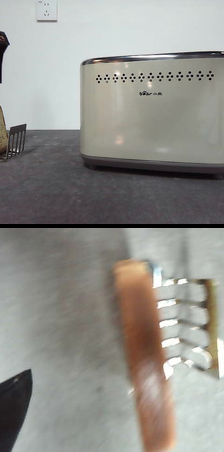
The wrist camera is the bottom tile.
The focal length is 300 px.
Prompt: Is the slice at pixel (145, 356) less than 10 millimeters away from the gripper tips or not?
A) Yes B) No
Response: B

